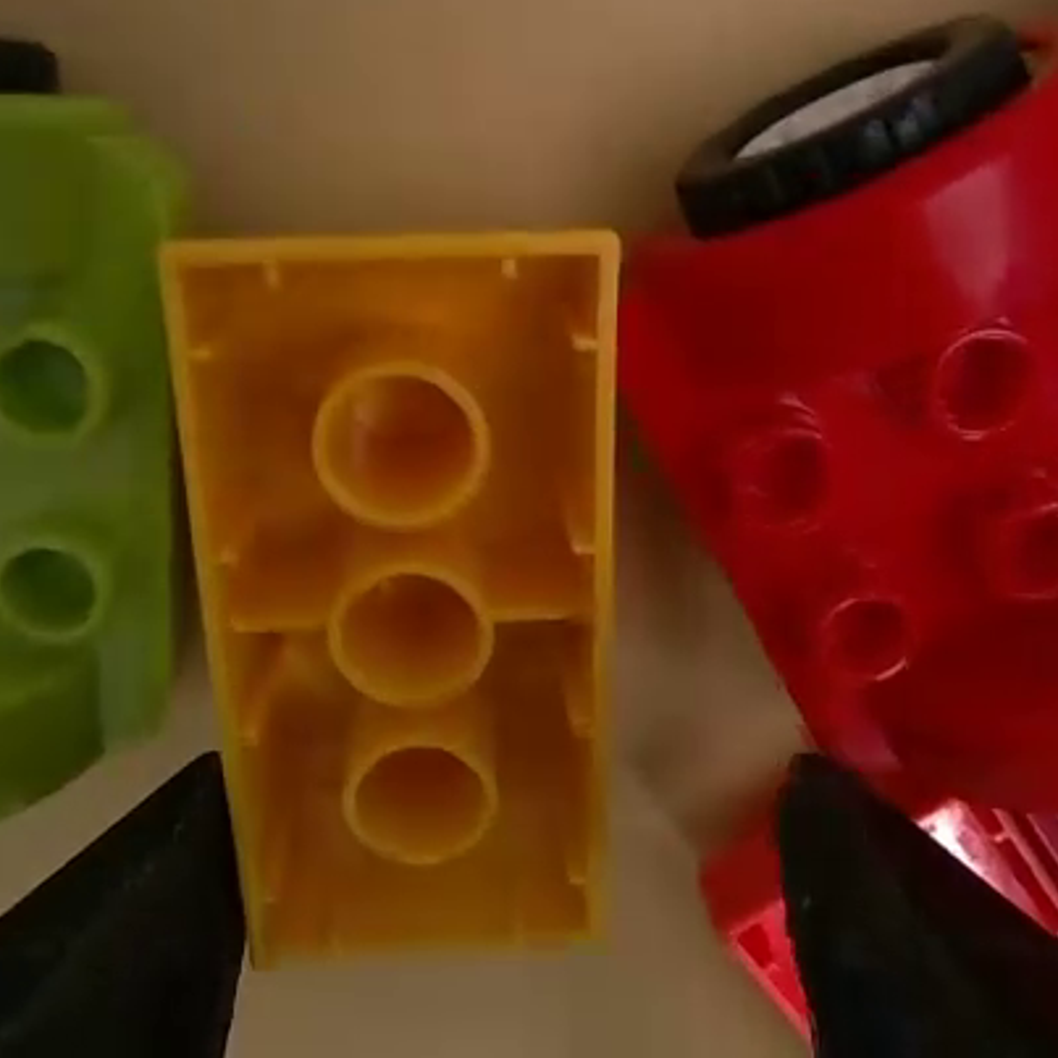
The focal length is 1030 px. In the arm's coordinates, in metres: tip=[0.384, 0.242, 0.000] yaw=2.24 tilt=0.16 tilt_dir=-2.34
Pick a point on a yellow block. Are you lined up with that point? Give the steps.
Yellow block: pixel (413, 720)
Spot straight below the gripper: (513, 812)
Gap right in the picture ≈ -0.009 m
Gap up in the picture ≈ 0.011 m
Picture right, in the arm's axes = (cos(yaw), sin(yaw)) = (cos(2.24), sin(2.24)) = (-0.620, 0.784)
Picture up, in the arm's axes = (-sin(yaw), cos(yaw)) = (-0.784, -0.620)
Move = gap right × picture right + gap up × picture up = -0.009 × (-0.620, 0.784) + 0.011 × (-0.784, -0.620) = (-0.003, -0.014) m
Goal = tip + move = (0.384, 0.242) + (-0.003, -0.014) = (0.381, 0.228) m
Length of the move = √((-0.003)² + (-0.014)²) = 0.014 m
Lined up (within 0.02 m)? 0.014 < 0.02, so yes
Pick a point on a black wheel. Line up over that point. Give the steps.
Black wheel: pixel (854, 129)
Spot straight below the gripper: (513, 812)
Gap right in the picture ≈ 0.024 m
Gap up in the picture ≈ 0.060 m
Picture right, in the arm's axes = (cos(yaw), sin(yaw)) = (cos(2.24), sin(2.24)) = (-0.620, 0.784)
Picture up, in the arm's axes = (-sin(yaw), cos(yaw)) = (-0.784, -0.620)
Move = gap right × picture right + gap up × picture up = 0.024 × (-0.620, 0.784) + 0.060 × (-0.784, -0.620) = (-0.062, -0.018) m
Goal = tip + move = (0.384, 0.242) + (-0.062, -0.018) = (0.322, 0.224) m
Length of the move = √((-0.062)² + (-0.018)²) = 0.065 m
Lined up already (within 0.02 m)? 0.065 ≥ 0.02, so no
